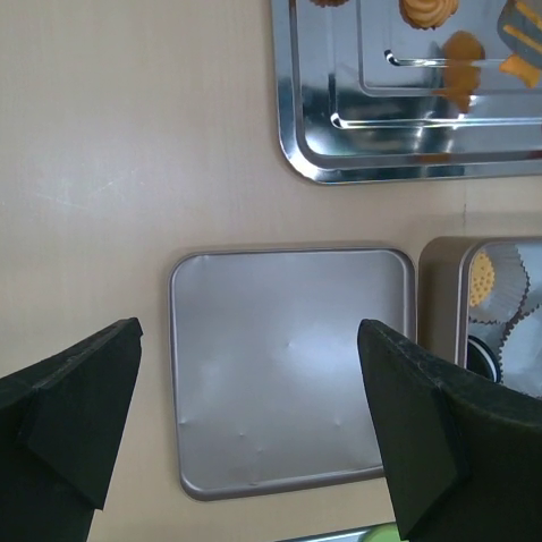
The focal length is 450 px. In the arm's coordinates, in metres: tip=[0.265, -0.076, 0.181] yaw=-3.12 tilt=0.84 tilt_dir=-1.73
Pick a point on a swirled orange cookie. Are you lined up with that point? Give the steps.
Swirled orange cookie: at (425, 16)
Spot straight below the gripper: (212, 285)
Gap right in the picture ≈ 0.155 m
Gap up in the picture ≈ 0.192 m
Picture right, in the arm's axes = (cos(yaw), sin(yaw)) = (cos(-3.12), sin(-3.12)) = (-1.000, -0.022)
Picture up, in the arm's axes = (-sin(yaw), cos(yaw)) = (0.022, -1.000)
Move = gap right × picture right + gap up × picture up = 0.155 × (-1.000, -0.022) + 0.192 × (0.022, -1.000) = (-0.151, -0.195) m
Target = tip + move = (0.265, -0.076) + (-0.151, -0.195) = (0.114, -0.271) m
Length of the move = √((-0.151)² + (-0.195)²) = 0.247 m
Lined up (within 0.02 m)? 0.247 ≥ 0.02, so no
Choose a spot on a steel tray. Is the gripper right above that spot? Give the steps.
Steel tray: at (362, 118)
Spot straight below the gripper: (212, 285)
Gap right in the picture ≈ 0.111 m
Gap up in the picture ≈ 0.120 m
Picture right, in the arm's axes = (cos(yaw), sin(yaw)) = (cos(-3.12), sin(-3.12)) = (-1.000, -0.022)
Picture up, in the arm's axes = (-sin(yaw), cos(yaw)) = (0.022, -1.000)
Move = gap right × picture right + gap up × picture up = 0.111 × (-1.000, -0.022) + 0.120 × (0.022, -1.000) = (-0.108, -0.122) m
Target = tip + move = (0.265, -0.076) + (-0.108, -0.122) = (0.157, -0.198) m
Length of the move = √((-0.108)² + (-0.122)²) = 0.163 m
Lined up (within 0.02 m)? 0.163 ≥ 0.02, so no
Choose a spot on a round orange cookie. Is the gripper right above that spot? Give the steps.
Round orange cookie: at (483, 271)
Spot straight below the gripper: (212, 285)
Gap right in the picture ≈ 0.210 m
Gap up in the picture ≈ 0.005 m
Picture right, in the arm's axes = (cos(yaw), sin(yaw)) = (cos(-3.12), sin(-3.12)) = (-1.000, -0.022)
Picture up, in the arm's axes = (-sin(yaw), cos(yaw)) = (0.022, -1.000)
Move = gap right × picture right + gap up × picture up = 0.210 × (-1.000, -0.022) + 0.005 × (0.022, -1.000) = (-0.210, -0.010) m
Target = tip + move = (0.265, -0.076) + (-0.210, -0.010) = (0.055, -0.086) m
Length of the move = √((-0.210)² + (-0.010)²) = 0.210 m
Lined up (within 0.02 m)? 0.210 ≥ 0.02, so no
